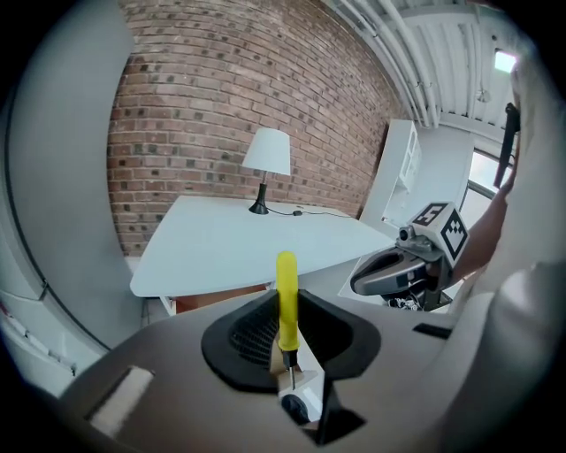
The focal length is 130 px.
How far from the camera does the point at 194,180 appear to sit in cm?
60.6

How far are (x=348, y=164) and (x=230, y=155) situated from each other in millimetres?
1040

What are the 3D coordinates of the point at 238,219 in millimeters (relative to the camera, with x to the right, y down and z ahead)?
(-196, -24, 517)

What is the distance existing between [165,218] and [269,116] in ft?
2.430

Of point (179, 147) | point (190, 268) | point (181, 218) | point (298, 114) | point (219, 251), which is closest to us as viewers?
point (190, 268)

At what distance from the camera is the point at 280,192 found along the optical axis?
92.0 centimetres

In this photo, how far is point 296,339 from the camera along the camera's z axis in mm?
105

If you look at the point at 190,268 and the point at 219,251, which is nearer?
the point at 190,268

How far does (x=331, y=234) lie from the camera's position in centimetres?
62.0

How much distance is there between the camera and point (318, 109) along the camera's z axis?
75.9 centimetres

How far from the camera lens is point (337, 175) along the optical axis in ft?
3.739

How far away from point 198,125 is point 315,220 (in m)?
0.799

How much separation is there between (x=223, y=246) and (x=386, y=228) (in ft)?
5.319

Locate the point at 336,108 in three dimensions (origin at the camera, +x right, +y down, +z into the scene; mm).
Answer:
(387, -925, 816)

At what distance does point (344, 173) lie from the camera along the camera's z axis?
3.869ft

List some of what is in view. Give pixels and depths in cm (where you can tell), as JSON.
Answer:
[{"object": "screwdriver", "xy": [286, 293], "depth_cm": 10.7}, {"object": "lamp", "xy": [268, 152], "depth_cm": 47.8}, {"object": "rough red-brown brick wall", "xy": [222, 88]}]

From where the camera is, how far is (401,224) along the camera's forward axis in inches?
52.86

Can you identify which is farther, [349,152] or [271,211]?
[349,152]
